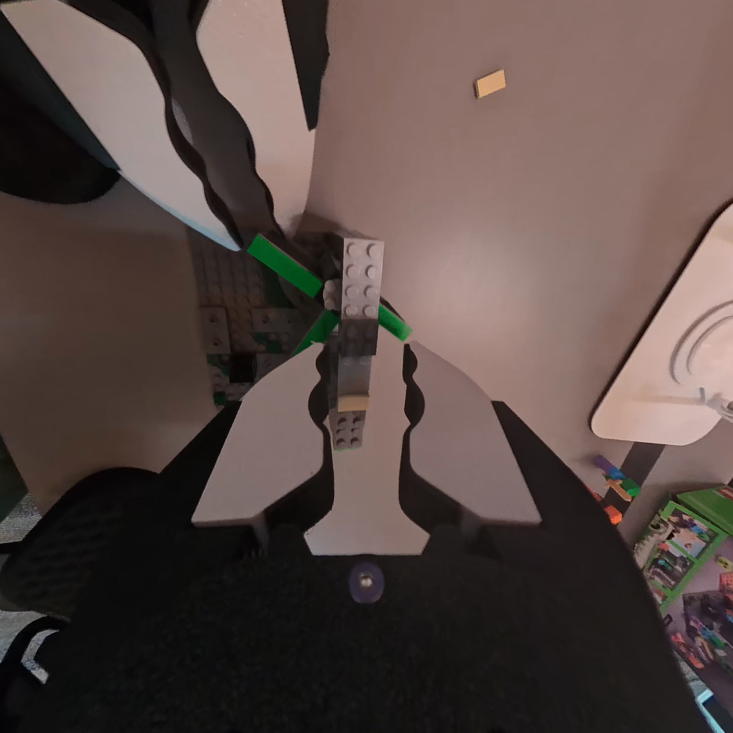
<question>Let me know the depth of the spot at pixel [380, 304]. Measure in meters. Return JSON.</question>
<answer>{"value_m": 0.15}</answer>
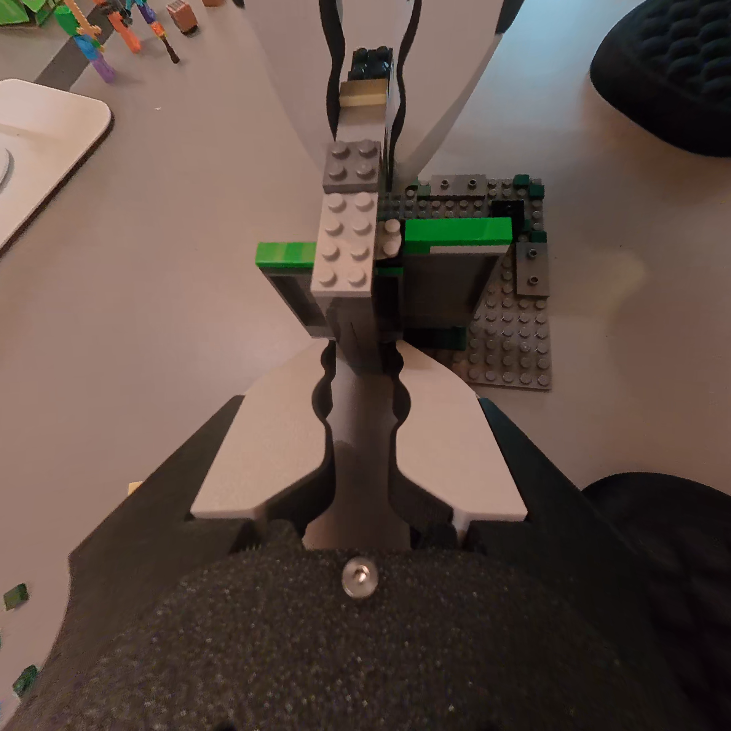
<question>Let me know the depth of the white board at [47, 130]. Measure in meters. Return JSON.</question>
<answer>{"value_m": 0.26}</answer>
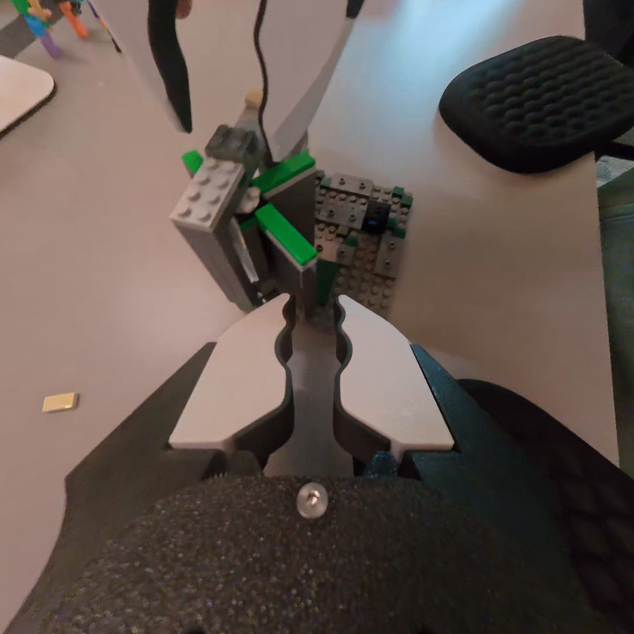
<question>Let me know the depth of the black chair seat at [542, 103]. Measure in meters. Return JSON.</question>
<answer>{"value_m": 0.23}</answer>
